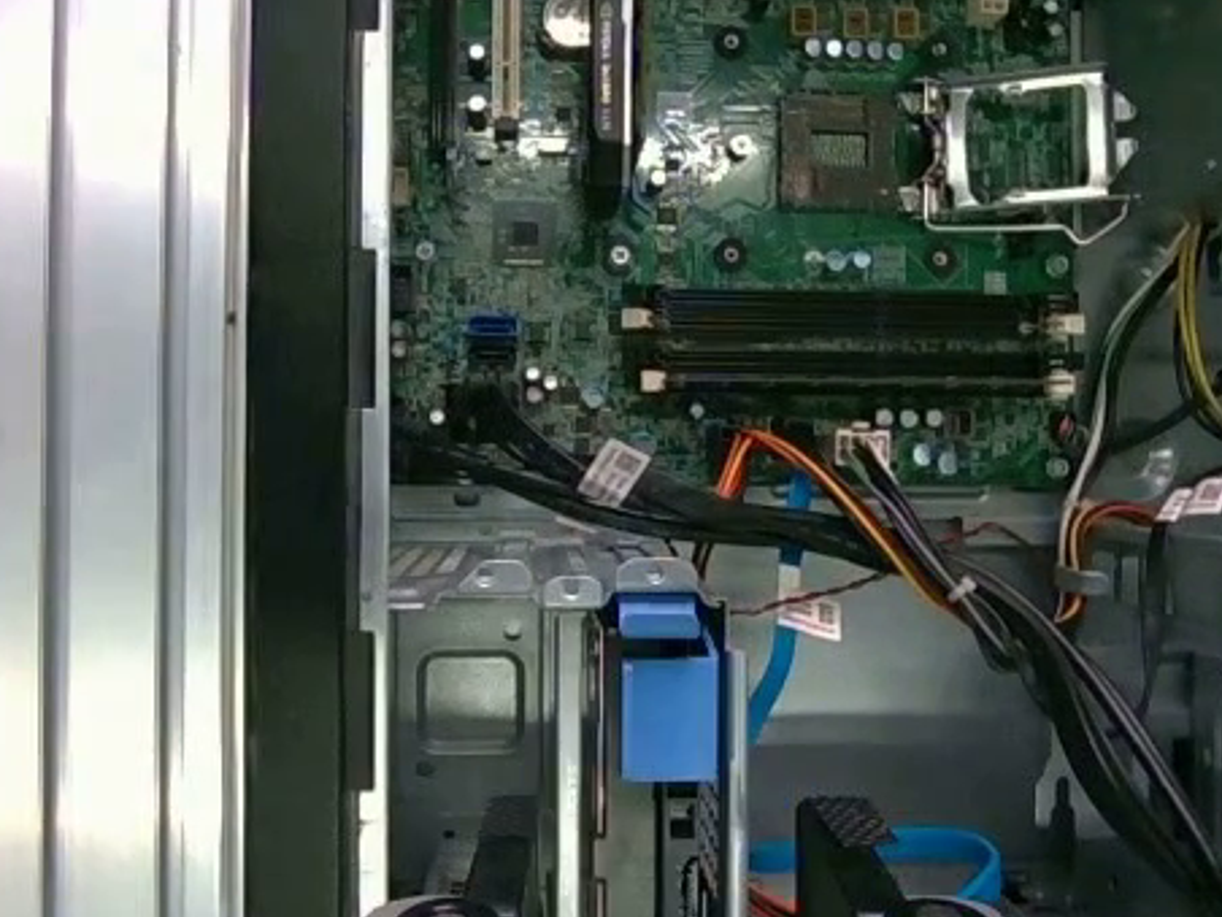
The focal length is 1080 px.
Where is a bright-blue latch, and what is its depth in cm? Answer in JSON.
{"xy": [669, 647], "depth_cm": 23.4}
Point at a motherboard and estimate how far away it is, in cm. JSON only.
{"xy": [669, 12], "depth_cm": 37.5}
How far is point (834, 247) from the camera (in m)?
0.378
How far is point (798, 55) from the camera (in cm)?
37.8
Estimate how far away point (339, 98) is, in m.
0.210
